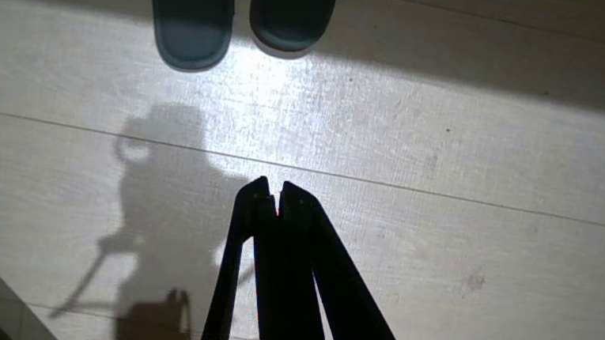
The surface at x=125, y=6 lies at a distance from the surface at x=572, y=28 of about 479 millimeters.
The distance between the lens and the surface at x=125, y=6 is 524 millimeters.
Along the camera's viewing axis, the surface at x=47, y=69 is 511 millimeters out.
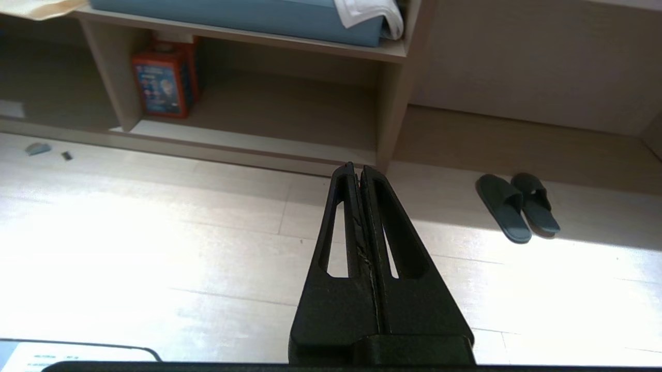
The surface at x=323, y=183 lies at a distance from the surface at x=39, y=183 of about 816 millimeters.
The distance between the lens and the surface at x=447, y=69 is 1336 millimeters.
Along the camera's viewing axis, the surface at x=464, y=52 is 1285 millimeters out.
